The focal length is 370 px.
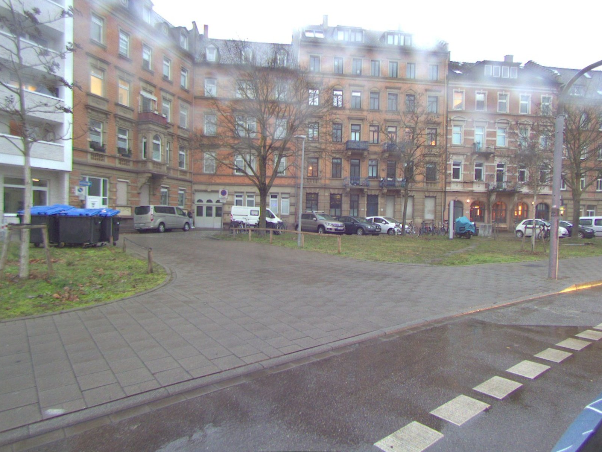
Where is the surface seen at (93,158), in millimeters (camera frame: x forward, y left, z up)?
(26094, 14596, 4604)

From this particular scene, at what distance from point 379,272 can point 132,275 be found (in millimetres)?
5862

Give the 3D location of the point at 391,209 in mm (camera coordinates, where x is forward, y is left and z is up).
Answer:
(39510, -9603, 1710)

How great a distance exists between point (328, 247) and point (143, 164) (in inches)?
805

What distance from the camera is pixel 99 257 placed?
1097 centimetres

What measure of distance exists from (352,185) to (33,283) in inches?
1291

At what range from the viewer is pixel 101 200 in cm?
2705

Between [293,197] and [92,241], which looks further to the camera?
[293,197]

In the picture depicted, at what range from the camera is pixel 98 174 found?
26.6 metres

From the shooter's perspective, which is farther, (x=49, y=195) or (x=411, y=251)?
(x=49, y=195)

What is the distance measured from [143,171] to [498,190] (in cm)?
3493

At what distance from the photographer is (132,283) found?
7588mm

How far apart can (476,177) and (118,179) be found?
34.9 metres

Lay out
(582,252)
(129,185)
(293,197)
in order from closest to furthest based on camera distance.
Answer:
(582,252) < (129,185) < (293,197)

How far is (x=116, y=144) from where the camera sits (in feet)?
91.6

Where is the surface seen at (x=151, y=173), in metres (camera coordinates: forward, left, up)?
(29.83, 12.01, 4.01)

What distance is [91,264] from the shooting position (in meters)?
9.71

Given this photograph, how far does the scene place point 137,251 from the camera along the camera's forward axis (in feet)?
44.0

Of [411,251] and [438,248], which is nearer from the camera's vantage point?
[411,251]

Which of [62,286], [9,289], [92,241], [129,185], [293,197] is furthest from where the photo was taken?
[293,197]

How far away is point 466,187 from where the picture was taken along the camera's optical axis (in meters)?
40.2

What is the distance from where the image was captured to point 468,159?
132ft

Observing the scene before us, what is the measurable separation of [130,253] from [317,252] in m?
6.52
